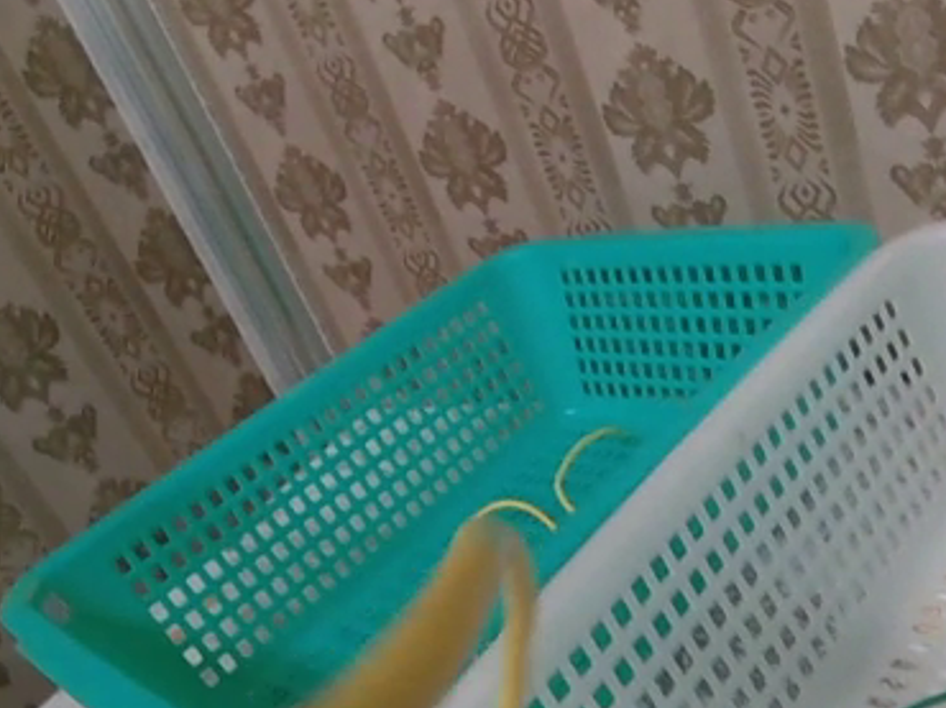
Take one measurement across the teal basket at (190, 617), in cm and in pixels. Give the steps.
True span ~ 35.6 cm
Edge pixels: (89, 704), (805, 226)
Span in the image = sqrt((805 - 89)**2 + (704 - 226)**2) = 861 px
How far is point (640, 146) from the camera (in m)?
0.56
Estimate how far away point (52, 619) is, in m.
0.42
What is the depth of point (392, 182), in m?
0.67
